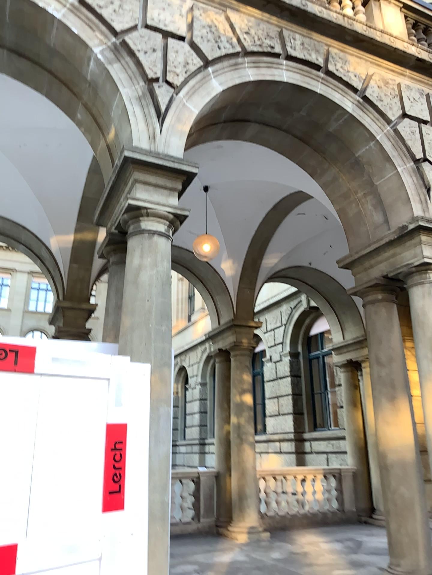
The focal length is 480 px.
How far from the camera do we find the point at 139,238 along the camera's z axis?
379 centimetres

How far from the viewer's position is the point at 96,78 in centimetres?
411

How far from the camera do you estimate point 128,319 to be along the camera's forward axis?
3482 millimetres

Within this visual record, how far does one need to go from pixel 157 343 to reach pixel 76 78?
265 cm

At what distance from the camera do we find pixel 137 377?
3.09 metres

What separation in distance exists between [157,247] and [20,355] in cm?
137

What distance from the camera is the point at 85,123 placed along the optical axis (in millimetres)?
4742

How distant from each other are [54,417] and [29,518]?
0.51 meters

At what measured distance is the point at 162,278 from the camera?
358cm

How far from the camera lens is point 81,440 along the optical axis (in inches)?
109

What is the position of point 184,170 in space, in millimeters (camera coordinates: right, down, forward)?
(-244, -886, 3826)

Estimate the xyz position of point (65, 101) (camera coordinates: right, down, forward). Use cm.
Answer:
(-147, -177, 469)

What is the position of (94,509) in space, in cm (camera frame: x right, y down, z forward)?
(-69, 131, 274)

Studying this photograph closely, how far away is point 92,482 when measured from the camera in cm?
277

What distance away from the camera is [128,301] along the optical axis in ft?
11.6
